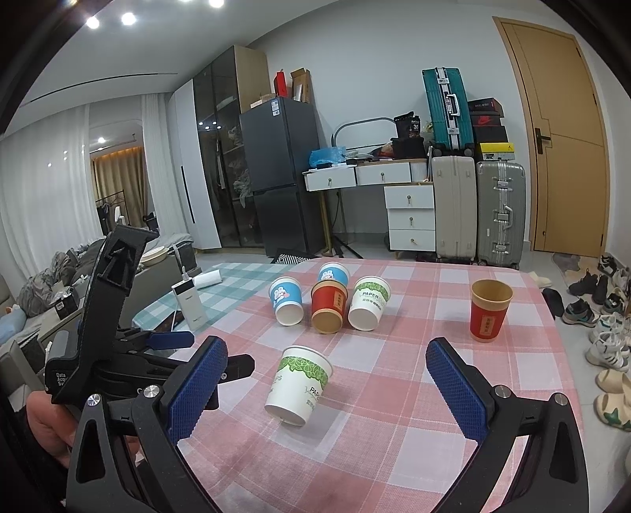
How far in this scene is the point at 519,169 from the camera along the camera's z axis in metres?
1.071

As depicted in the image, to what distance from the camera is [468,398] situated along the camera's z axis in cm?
7.0

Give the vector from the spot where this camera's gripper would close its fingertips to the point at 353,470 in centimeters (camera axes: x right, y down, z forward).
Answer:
(2.8, 17.4, 6.5)

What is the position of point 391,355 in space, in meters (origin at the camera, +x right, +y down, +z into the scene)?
(0.102, 0.128, 0.357)

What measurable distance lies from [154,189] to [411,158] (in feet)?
9.934

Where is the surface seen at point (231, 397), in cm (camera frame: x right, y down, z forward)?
(-14.4, 18.7, 31.3)

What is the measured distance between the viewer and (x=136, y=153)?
10.277ft

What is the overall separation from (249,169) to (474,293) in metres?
2.217

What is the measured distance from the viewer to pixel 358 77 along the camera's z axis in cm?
165.0

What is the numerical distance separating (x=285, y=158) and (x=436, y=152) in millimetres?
1193

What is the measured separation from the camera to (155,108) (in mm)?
2136

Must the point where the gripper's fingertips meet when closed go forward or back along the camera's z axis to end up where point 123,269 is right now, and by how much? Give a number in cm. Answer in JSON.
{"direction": "back", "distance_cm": 1.8}

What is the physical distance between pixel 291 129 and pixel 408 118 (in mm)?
969

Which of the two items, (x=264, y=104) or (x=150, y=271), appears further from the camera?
(x=264, y=104)

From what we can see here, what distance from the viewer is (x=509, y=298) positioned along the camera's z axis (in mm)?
298

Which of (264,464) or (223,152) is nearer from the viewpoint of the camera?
(264,464)

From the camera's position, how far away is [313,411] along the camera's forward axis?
28.0cm

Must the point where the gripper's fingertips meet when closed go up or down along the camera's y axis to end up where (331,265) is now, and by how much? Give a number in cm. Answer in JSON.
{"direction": "up", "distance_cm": 5.4}

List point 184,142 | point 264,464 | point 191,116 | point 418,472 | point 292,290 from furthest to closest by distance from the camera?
point 184,142 → point 191,116 → point 292,290 → point 264,464 → point 418,472

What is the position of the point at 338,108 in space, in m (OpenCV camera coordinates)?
(0.111, -1.538, 1.888)

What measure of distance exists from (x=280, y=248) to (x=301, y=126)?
1160 millimetres

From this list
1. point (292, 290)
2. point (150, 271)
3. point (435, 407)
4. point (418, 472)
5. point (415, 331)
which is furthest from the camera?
point (150, 271)

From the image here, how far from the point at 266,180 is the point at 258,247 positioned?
0.804 metres

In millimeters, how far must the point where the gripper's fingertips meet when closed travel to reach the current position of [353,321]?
301

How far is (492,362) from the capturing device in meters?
0.285

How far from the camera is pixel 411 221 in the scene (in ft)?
5.394

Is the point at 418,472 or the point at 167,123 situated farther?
the point at 167,123
